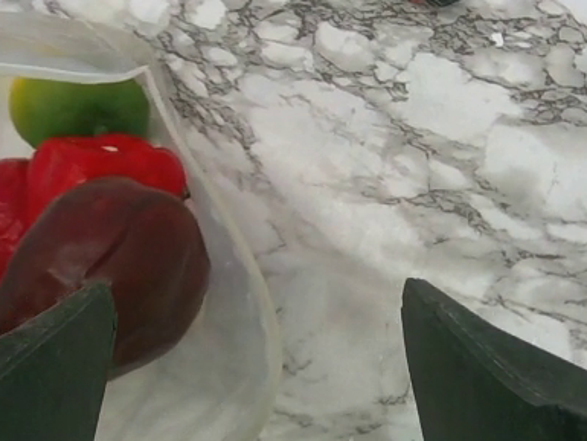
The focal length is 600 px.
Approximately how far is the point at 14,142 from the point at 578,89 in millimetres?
341

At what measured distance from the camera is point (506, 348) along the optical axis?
98mm

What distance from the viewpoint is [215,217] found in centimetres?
34.4

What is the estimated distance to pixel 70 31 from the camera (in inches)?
15.38

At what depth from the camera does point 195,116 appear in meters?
0.359

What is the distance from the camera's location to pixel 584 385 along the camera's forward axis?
0.270 ft

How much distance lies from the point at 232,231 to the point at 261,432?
0.110m

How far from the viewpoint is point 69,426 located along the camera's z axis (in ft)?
0.381

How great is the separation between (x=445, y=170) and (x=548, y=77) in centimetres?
7.0

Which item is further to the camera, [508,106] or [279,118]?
[279,118]

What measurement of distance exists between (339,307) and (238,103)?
0.133 meters

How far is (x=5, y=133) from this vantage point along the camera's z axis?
39.5 cm

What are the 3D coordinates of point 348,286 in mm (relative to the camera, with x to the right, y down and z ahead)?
(29, 35, 318)

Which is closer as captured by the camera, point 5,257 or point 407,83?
point 5,257

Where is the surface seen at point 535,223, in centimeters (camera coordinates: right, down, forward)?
(12.0, 0.1, 29.8)

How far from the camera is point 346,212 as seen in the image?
325 millimetres

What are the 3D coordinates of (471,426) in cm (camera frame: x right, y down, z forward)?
(2.9, 3.3, 9.7)

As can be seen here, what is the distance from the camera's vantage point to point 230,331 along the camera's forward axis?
330mm

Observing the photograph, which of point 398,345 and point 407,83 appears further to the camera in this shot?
point 407,83

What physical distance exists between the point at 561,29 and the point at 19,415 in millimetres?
312

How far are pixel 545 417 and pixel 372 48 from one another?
292mm
